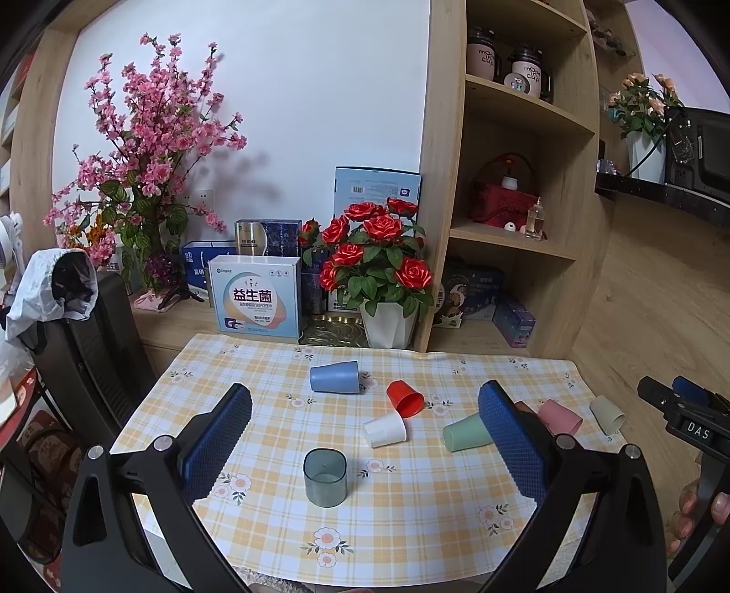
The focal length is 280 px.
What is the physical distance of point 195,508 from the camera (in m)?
0.304

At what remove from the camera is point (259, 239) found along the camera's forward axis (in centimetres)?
81.9

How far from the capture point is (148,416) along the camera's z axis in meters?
0.445

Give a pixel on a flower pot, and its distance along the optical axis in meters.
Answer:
[388, 322], 0.719 meters

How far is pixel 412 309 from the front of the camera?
63.2 centimetres

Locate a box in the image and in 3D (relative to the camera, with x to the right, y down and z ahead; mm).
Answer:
[254,295], at (-314, -21, 777)

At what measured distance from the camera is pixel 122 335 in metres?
0.624

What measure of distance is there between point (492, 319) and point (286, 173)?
947 mm

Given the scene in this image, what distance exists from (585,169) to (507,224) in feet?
1.043

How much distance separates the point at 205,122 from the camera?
2.558ft

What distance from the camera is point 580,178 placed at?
0.561 m

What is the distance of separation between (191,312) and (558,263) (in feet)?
4.169

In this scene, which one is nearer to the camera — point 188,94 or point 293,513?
point 293,513

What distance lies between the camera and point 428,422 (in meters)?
0.545

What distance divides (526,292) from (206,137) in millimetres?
1214

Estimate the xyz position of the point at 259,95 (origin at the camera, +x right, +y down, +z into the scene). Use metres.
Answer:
(-0.370, -0.744, 0.755)

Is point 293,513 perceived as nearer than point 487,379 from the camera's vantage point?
Yes

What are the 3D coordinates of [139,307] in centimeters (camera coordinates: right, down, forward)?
(-92.3, 1.9, 89.4)

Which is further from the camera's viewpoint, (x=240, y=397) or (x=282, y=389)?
(x=282, y=389)
